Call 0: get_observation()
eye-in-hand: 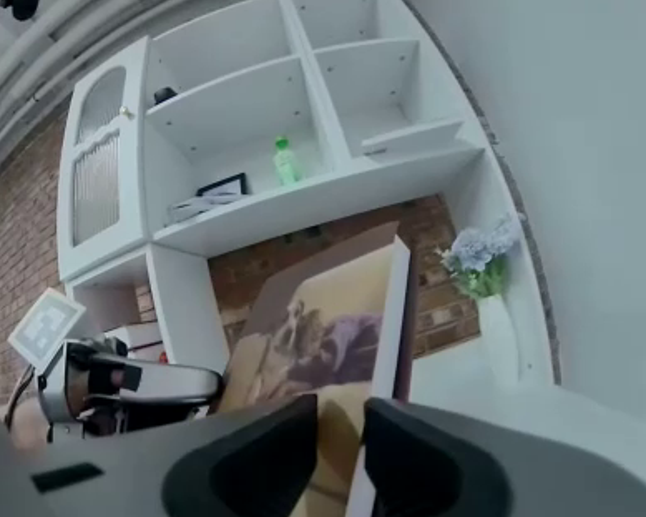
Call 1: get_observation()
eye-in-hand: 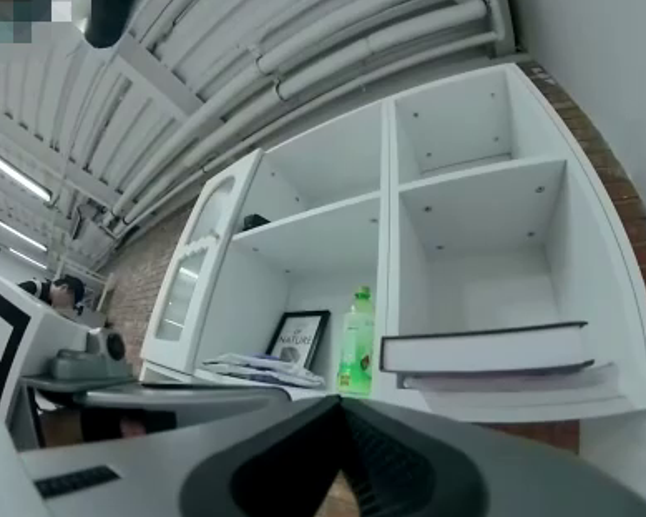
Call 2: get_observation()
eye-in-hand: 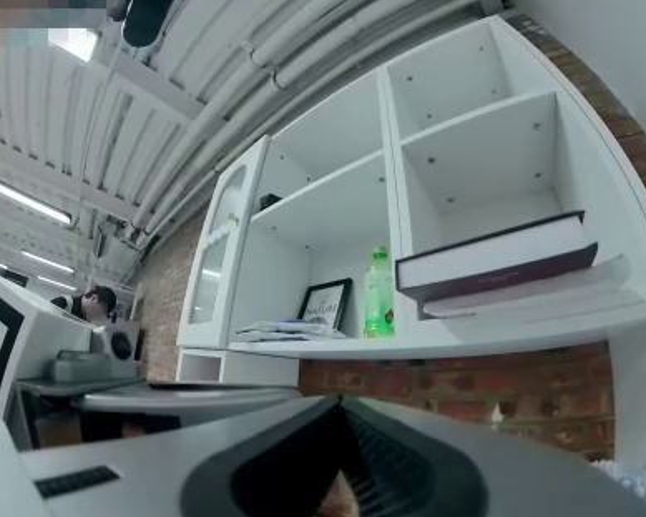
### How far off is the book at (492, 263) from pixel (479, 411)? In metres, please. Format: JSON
{"answer_m": 0.42}

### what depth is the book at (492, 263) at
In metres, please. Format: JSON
{"answer_m": 0.16}

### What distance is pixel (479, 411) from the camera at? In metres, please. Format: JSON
{"answer_m": 0.39}

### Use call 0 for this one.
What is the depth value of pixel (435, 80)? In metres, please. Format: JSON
{"answer_m": 0.49}

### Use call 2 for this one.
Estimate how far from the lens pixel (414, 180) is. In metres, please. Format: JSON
{"answer_m": 0.40}

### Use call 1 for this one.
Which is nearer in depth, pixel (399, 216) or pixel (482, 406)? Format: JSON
{"answer": "pixel (482, 406)"}

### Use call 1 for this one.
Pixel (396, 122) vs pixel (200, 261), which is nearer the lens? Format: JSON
{"answer": "pixel (396, 122)"}

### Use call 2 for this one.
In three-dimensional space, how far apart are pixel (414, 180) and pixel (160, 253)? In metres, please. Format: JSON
{"answer_m": 3.10}

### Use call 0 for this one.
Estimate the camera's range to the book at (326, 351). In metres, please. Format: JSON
{"answer_m": 0.13}

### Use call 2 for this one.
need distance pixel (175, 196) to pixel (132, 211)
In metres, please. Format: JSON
{"answer_m": 1.35}

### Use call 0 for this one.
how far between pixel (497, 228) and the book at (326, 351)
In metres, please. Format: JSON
{"answer_m": 0.43}

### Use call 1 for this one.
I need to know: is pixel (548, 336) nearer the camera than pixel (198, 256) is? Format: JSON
{"answer": true}

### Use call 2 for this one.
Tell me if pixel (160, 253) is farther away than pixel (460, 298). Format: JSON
{"answer": true}

